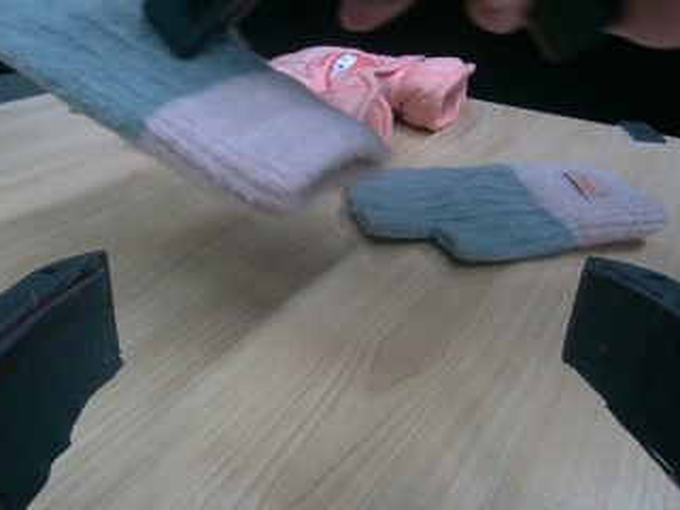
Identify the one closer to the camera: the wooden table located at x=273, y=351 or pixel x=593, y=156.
the wooden table located at x=273, y=351
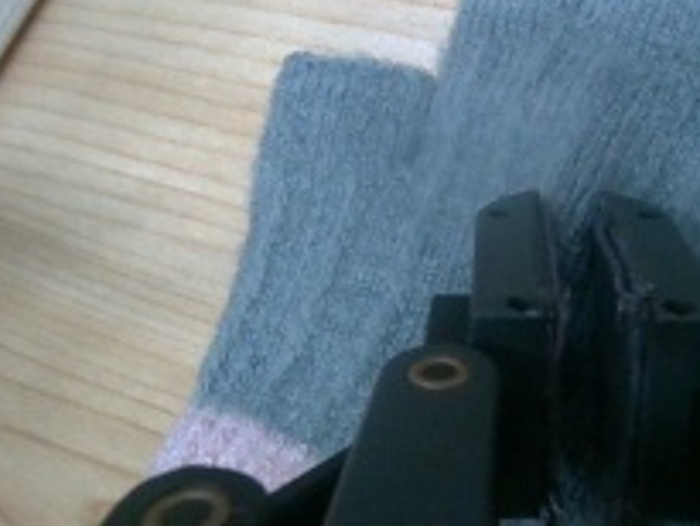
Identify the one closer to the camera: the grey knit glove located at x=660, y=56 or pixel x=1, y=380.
the grey knit glove located at x=660, y=56
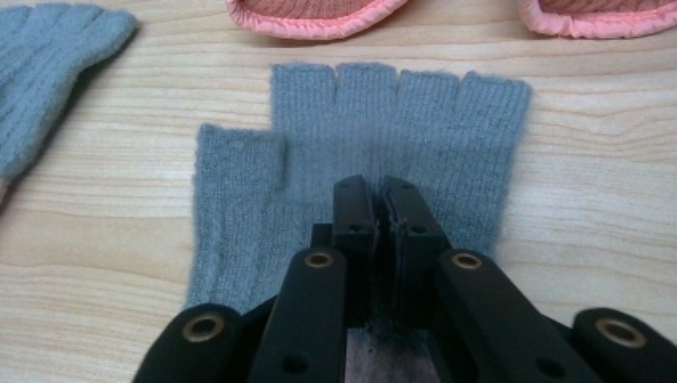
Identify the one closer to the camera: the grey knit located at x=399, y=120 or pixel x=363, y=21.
the grey knit located at x=399, y=120
